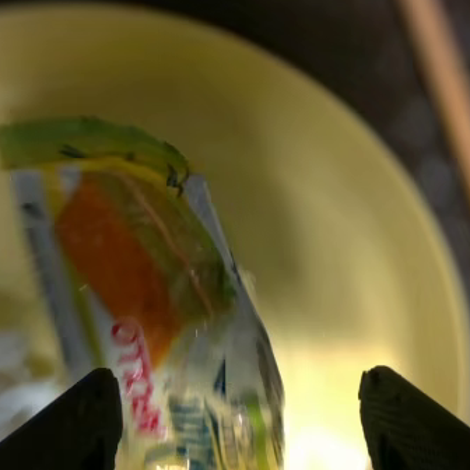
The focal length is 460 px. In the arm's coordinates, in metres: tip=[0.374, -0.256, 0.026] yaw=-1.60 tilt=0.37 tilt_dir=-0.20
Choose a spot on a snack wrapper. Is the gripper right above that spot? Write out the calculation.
Snack wrapper: pixel (151, 309)
Going straight down, the gripper lands at: (226, 350)
Gap right in the image ≈ -0.018 m
Gap up in the image ≈ 0.014 m
Image right, in the arm's axes = (cos(yaw), sin(yaw)) = (cos(-1.60), sin(-1.60)) = (-0.029, -1.000)
Image up, in the arm's axes = (-sin(yaw), cos(yaw)) = (1.000, -0.029)
Move = gap right × image right + gap up × image up = -0.018 × (-0.029, -1.000) + 0.014 × (1.000, -0.029) = (0.015, 0.018) m
Goal = tip + move = (0.374, -0.256) + (0.015, 0.018) = (0.389, -0.238) m
Length of the move = √(0.015² + 0.018²) = 0.023 m
Lined up (within 0.02 m)? 0.023 ≥ 0.02, so no
